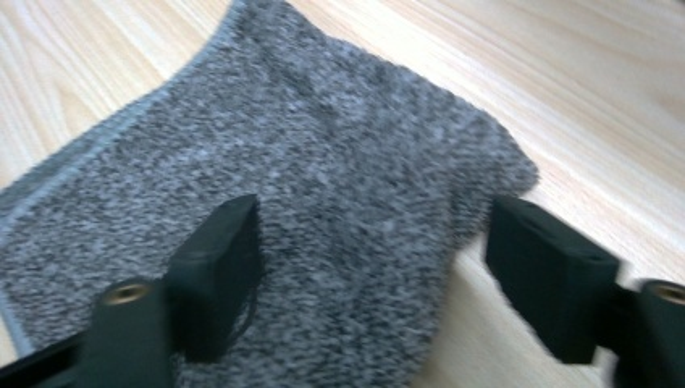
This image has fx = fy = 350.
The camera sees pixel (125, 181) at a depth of 122 mm.
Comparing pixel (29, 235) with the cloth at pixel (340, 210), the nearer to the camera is the cloth at pixel (340, 210).
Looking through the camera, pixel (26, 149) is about 150 mm away.
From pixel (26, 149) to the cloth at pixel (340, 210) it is 148 mm.
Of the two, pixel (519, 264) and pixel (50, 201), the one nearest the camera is pixel (519, 264).
